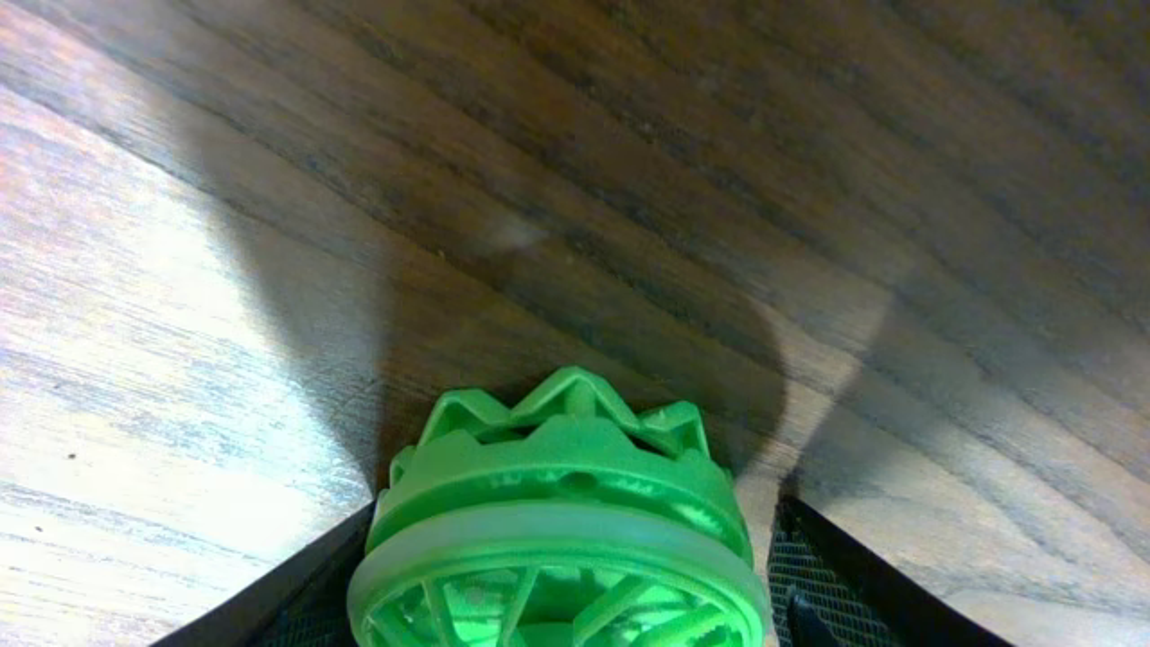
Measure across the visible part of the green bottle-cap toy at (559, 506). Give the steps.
True size ~ 4.5 cm
Edges: (378, 506), (737, 506)
Size in pixels = 737 - 378 = 359 px
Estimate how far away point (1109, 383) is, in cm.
7.7
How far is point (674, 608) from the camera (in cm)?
7.1
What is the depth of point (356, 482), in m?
0.091
